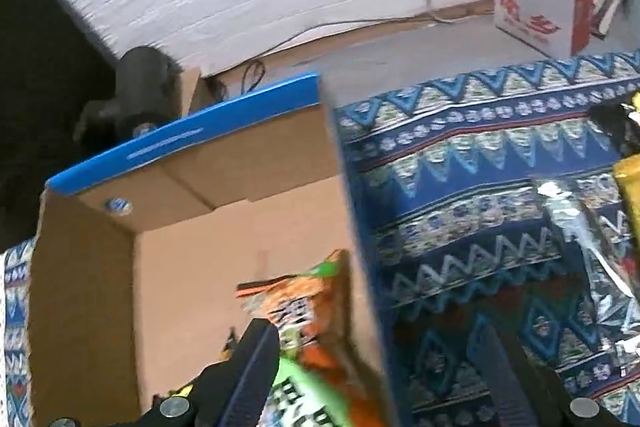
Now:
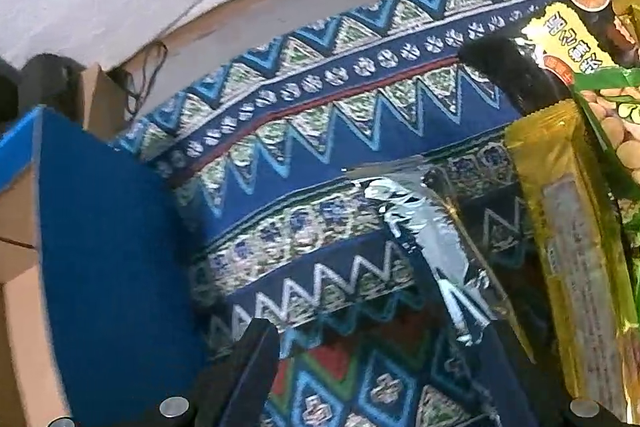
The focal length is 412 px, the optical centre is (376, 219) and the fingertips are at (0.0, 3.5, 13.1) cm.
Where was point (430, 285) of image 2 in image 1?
[575, 257]
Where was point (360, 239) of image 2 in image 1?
[527, 222]
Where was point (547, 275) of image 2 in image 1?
out of view
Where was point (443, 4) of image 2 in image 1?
[575, 74]
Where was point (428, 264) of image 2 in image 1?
[578, 241]
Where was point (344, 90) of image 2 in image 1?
[510, 122]
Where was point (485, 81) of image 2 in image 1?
[600, 132]
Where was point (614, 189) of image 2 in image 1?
out of view
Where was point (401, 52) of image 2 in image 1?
[548, 103]
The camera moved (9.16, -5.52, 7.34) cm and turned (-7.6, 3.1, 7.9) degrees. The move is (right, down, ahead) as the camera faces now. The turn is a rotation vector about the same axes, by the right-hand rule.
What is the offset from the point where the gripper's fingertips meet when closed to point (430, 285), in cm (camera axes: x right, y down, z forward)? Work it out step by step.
Same point in image 1: (575, 257)
Lens distortion: too large to triangulate
Estimated depth ≈ 18.3 cm
Right of the camera = (x - centre x) · depth / focal length = (430 - 376) · 18.3 / 412 = 2.4 cm
Down from the camera = (y - centre y) · depth / focal length = (285 - 219) · 18.3 / 412 = 2.9 cm
Offset = (right, down, depth) - fingertips = (2.4, 2.9, 18.3) - (0.0, 3.5, 13.1) = (2.4, -0.6, 5.2) cm
Would the fingertips close on that exact spot? no
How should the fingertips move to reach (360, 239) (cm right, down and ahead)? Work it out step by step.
Same point in image 1: (527, 222)
Lens distortion: small
Corrected for the turn = (527, 222) rotated by (7.6, -3.1, -7.9) degrees = (499, 148)
Disparity in x = 499 - 360 = 139 px
Pixels from centre = 499 - 376 = 123 px
Depth = (focal length · move right - pixels from centre · move ahead) / disparity = (412 · 9.16 - 123 · 7.34) / 139 = (3773.92 - 902.82) / 139 = 2871.1 / 139 = 20.7 cm
Right of the camera = (x - centre x) · depth / focal length = (360 - 376) · 20.7 / 412 = -0.8 cm
Down from the camera = (y - centre y) · depth / focal length = (239 - 219) · 20.7 / 412 = 1.0 cm
Offset = (right, down, depth) - fingertips = (-0.8, 1.0, 20.7) - (0.0, 3.5, 13.1) = (-0.8, -2.5, 7.6) cm
Would the fingertips close on that exact spot? no
